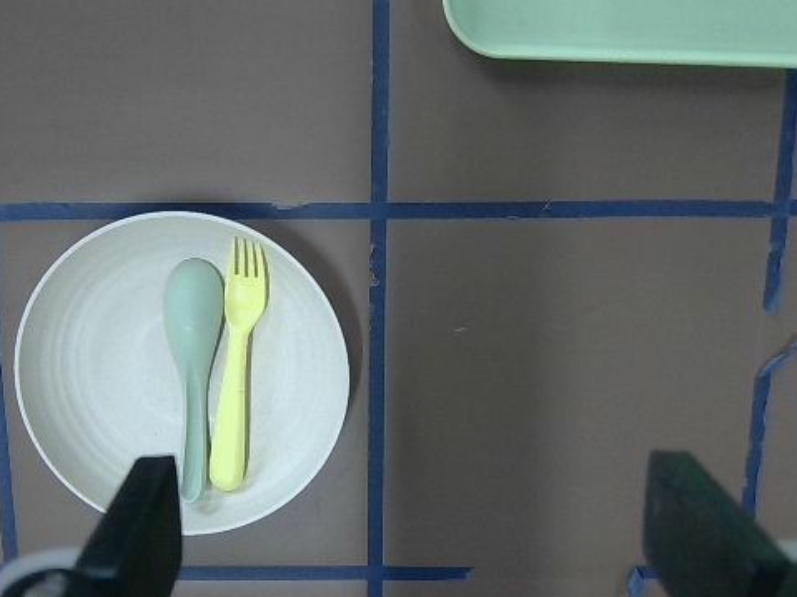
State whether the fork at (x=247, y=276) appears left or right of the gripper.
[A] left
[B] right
[A] left
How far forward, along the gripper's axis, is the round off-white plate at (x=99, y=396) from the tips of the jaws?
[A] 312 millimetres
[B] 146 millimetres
[A] 312 millimetres
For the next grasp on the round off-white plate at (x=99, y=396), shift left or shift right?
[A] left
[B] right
[A] left
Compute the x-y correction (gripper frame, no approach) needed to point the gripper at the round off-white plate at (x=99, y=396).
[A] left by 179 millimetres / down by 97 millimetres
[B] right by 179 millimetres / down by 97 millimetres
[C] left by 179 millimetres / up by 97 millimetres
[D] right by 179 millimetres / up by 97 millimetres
[A] left by 179 millimetres / down by 97 millimetres
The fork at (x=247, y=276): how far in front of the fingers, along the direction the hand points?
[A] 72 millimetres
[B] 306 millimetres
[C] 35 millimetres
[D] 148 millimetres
[B] 306 millimetres
